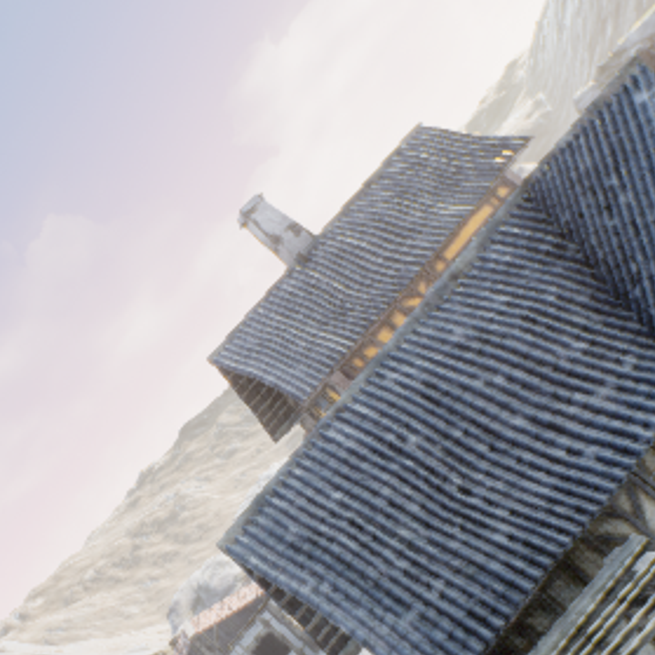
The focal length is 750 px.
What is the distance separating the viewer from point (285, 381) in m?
20.3

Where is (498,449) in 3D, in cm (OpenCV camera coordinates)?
(220, 171, 1052)

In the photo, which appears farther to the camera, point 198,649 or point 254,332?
point 198,649

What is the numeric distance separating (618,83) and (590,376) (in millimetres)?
3790

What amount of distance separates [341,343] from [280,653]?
2165cm

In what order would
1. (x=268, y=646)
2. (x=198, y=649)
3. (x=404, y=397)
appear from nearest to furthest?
1. (x=404, y=397)
2. (x=198, y=649)
3. (x=268, y=646)

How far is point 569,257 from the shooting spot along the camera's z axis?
40.7 feet

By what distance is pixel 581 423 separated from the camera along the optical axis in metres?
10.4

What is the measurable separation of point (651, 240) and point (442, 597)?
5.37m

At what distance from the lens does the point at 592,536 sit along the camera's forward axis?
975 centimetres

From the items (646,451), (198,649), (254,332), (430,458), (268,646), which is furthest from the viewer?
(268,646)

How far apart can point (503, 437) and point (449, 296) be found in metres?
2.89

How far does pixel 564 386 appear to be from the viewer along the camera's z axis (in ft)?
35.8

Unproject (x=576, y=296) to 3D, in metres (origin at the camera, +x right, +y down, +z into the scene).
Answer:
(3.43, -0.31, 11.93)

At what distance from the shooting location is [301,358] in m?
20.8

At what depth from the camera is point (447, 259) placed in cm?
2227

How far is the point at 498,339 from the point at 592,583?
409 centimetres

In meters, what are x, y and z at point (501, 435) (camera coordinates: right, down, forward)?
(2.25, 1.54, 10.68)

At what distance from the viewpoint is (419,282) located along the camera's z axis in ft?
71.8

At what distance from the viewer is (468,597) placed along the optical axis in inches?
357

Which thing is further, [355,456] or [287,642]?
[287,642]

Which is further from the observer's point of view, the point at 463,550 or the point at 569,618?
the point at 463,550

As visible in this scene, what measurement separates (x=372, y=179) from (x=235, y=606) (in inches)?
726
